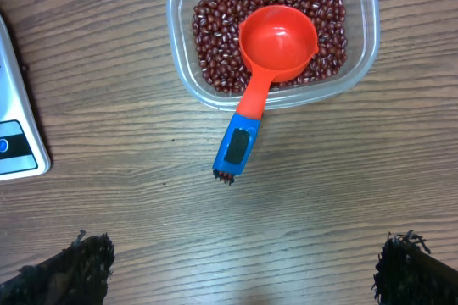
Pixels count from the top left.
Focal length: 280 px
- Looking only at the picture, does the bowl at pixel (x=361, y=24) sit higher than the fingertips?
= yes
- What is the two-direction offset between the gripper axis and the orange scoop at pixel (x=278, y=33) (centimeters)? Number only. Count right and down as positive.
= [2.5, -6.5]
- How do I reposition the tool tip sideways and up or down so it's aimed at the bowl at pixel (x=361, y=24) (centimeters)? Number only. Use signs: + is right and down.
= [8.7, -7.3]
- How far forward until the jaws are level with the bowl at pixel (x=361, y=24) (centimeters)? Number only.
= 16.6
